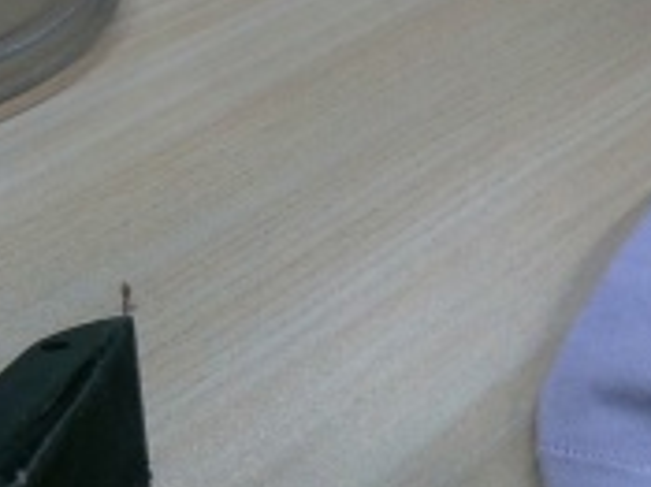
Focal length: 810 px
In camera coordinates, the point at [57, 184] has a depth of 6.2 inches.
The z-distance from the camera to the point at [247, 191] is 6.3 inches.
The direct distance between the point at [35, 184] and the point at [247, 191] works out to 1.5 inches.
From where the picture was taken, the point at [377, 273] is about 5.9 inches away.
